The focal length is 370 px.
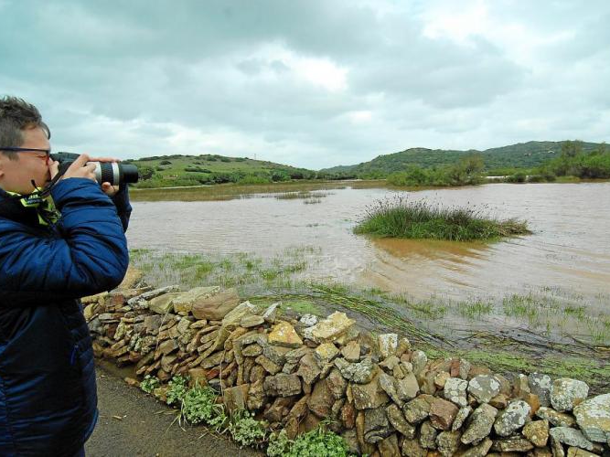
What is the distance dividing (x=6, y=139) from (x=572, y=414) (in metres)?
3.76

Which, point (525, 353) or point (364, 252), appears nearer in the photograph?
point (525, 353)

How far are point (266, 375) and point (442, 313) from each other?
341 cm

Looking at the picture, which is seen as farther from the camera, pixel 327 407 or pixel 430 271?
pixel 430 271

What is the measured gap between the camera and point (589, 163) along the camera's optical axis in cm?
4211

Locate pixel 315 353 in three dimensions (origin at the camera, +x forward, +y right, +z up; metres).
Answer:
(3.24, 0.10, -1.09)

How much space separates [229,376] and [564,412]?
281cm

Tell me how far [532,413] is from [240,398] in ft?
7.70

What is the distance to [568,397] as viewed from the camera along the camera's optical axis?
8.81 ft

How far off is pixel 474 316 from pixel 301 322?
3.10 metres

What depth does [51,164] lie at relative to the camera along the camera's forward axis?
5.60 ft

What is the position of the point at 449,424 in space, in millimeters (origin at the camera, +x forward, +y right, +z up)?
(2626, 1030, -1398)

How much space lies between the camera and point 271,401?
131 inches

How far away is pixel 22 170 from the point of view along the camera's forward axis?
1.58m

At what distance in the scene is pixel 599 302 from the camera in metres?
6.08

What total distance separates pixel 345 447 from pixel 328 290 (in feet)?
12.6

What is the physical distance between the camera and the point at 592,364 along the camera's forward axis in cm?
402

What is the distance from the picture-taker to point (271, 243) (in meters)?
12.4

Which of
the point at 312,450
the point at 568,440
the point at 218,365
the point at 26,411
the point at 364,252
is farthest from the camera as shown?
the point at 364,252

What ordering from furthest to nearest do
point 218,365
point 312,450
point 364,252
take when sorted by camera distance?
point 364,252 → point 218,365 → point 312,450

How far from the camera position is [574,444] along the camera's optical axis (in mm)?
2418

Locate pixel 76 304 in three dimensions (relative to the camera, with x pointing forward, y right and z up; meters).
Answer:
(1.79, -1.09, -0.37)

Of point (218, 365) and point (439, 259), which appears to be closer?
point (218, 365)
